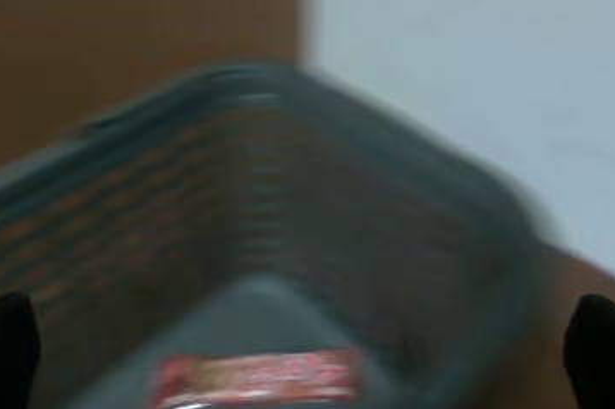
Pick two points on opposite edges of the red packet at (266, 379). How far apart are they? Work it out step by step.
Physical size ≈ 17.8 cm
Edges: (156, 384), (355, 375)
Size in the image = √((355 - 156)² + (384 - 375)²) = 199 px
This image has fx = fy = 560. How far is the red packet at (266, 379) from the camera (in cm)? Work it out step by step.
Distance = focal length · physical size / size in the image = 560 · 17.8 / 199 = 50.1 cm
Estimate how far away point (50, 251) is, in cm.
41.3
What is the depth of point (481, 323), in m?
0.292
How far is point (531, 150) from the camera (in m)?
0.622
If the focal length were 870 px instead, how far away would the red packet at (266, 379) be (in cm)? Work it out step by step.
Distance = focal length · physical size / size in the image = 870 · 17.8 / 199 = 77.8 cm
